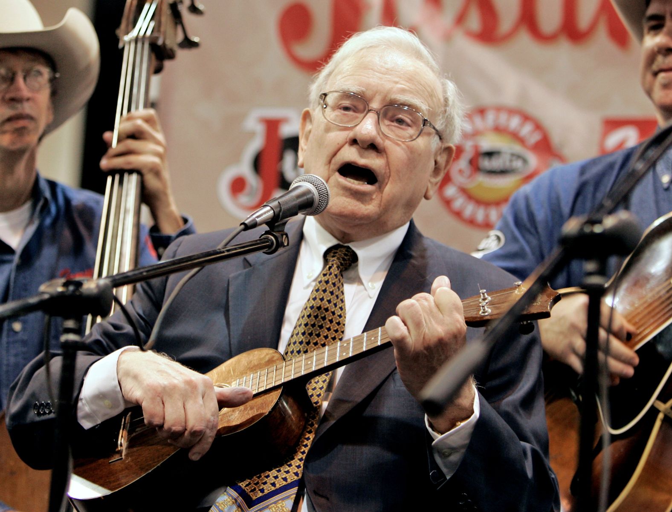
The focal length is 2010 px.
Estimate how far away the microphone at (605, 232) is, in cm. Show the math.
Edges: (558, 242), (642, 231)
Physical span across the view ~ 7.9 cm
Span in the image = sqrt((642 - 558)**2 + (242 - 231)**2) = 85 px
Depth = focal length * physical span / span in the image = 2010 * 7.9 / 85 = 186.8 cm
